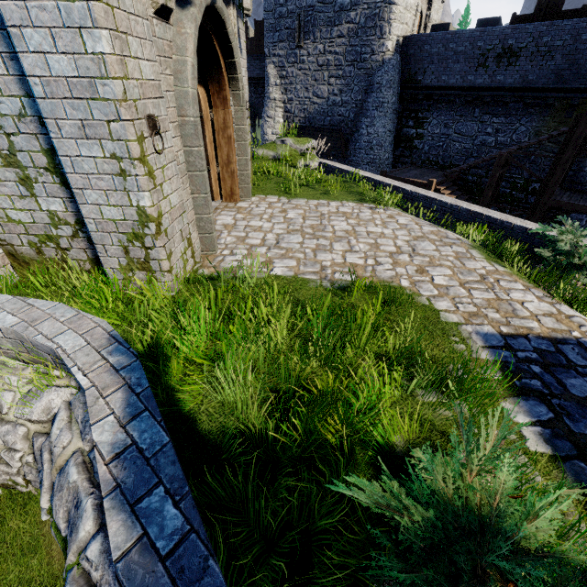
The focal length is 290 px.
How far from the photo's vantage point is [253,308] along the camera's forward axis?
13.1ft

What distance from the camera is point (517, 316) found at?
422 centimetres

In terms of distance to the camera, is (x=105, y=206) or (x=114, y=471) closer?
(x=114, y=471)

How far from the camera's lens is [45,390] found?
2848mm

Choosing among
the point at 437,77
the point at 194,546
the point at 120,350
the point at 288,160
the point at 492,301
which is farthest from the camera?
the point at 437,77

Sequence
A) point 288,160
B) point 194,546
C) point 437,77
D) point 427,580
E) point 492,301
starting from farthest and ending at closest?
point 437,77
point 288,160
point 492,301
point 194,546
point 427,580

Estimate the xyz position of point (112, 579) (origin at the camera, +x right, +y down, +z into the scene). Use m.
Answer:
(-1.14, 1.79, 1.84)

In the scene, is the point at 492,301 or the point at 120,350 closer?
the point at 120,350

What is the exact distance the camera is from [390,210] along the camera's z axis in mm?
8016

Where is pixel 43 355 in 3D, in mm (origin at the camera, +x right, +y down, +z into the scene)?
(-2515, 623, 2953)

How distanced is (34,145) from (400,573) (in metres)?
5.20

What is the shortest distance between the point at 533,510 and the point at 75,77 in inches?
191

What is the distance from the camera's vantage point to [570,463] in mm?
2561

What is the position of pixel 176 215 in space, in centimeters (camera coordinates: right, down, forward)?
(-173, -116, 435)

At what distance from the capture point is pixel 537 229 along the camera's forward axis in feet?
18.4

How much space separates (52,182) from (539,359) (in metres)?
6.50

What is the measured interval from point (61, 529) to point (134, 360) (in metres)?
1.29

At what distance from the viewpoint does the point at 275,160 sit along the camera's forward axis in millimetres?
12781

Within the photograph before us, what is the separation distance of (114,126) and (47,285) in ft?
9.61

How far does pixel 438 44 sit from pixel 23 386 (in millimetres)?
23951

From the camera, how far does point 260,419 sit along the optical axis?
9.10 ft

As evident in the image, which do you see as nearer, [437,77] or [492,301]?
[492,301]

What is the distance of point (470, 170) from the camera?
62.5ft
